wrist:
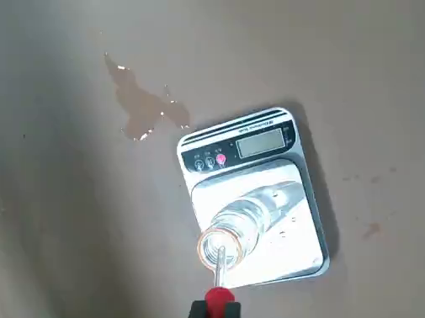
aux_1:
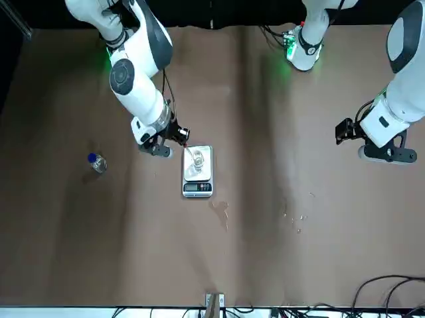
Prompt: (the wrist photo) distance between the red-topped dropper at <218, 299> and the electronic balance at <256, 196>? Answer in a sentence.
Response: distance from the red-topped dropper at <218, 299> to the electronic balance at <256, 196> is roughly 9.2 in

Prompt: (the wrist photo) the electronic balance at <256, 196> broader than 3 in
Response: yep

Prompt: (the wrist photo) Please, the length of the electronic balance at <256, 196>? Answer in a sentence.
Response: The longest side of the electronic balance at <256, 196> is approximately 7.9 in.

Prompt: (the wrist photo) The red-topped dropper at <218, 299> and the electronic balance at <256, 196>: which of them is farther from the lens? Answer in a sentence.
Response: Between the red-topped dropper at <218, 299> and the electronic balance at <256, 196>, the object deeper in the scene is the electronic balance.

